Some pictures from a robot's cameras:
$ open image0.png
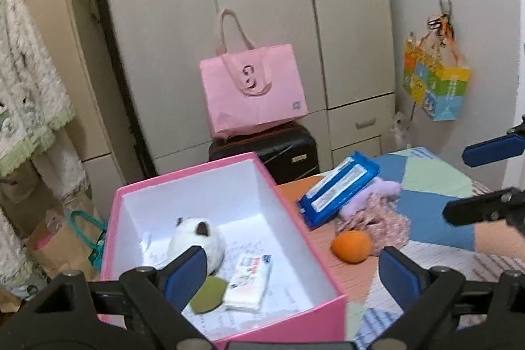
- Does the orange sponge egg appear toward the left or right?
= right
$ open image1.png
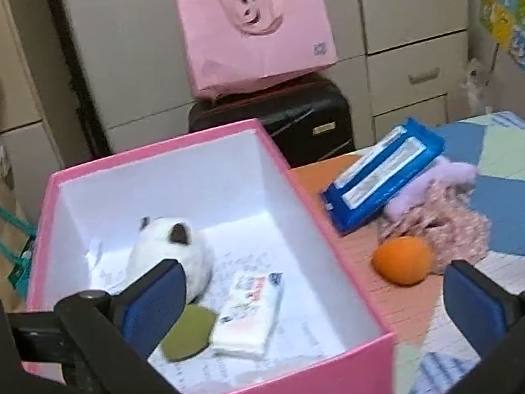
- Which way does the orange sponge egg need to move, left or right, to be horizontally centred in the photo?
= left
